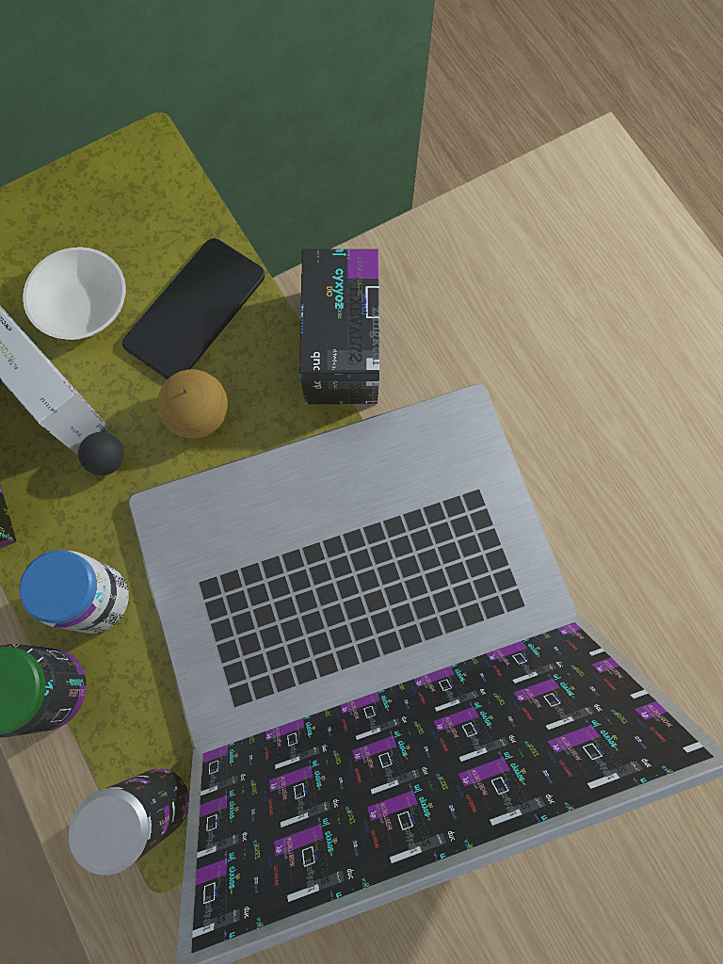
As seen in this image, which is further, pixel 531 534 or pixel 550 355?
pixel 550 355

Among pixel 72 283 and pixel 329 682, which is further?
pixel 72 283

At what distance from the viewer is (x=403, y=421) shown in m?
0.703

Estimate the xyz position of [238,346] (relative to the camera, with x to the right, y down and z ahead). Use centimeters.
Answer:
(-11.9, -13.1, 73.5)

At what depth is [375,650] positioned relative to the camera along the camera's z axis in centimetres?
64.8

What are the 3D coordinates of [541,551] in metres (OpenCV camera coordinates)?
(0.160, 0.061, 0.672)

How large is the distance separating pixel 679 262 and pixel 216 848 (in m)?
0.675

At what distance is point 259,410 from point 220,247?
17.6 centimetres

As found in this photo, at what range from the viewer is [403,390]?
725 mm

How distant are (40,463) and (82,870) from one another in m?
0.352

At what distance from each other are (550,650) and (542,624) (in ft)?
0.130

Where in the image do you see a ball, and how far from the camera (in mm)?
(101, 454), 667 mm

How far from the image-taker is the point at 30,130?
0.895 m

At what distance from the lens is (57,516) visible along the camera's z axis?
0.691 metres

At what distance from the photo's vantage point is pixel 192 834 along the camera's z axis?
0.530 m

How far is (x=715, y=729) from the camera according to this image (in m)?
0.646

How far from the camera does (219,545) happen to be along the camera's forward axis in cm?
67.3

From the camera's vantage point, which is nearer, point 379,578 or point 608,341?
point 379,578

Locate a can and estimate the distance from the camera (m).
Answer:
(127, 820), 0.501 m
